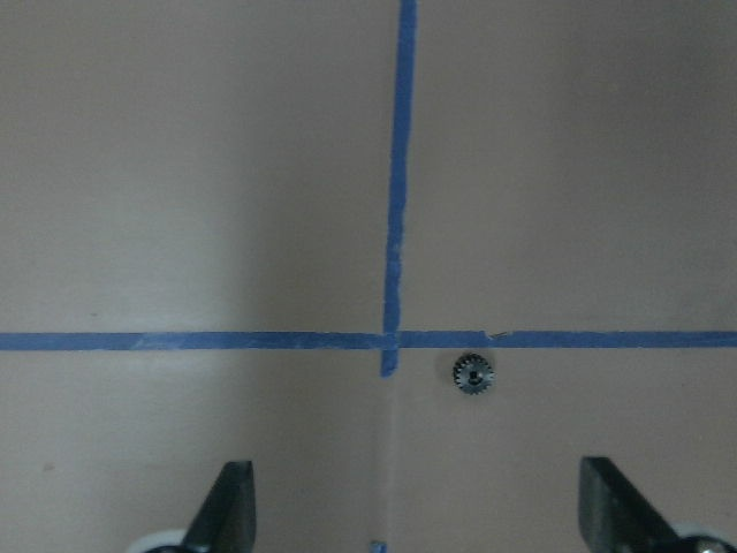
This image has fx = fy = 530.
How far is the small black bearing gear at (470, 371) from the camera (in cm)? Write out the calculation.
Physical size ≈ 2.3 cm
Edges: (458, 360), (486, 387)
Size in pixels = √((486 - 458)² + (387 - 360)²) = 39 px
Distance = focal length × physical size / size in pixels = 530 × 2.3 / 39 = 31.3 cm
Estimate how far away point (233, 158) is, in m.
0.29
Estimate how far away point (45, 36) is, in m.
0.28
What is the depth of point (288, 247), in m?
0.30
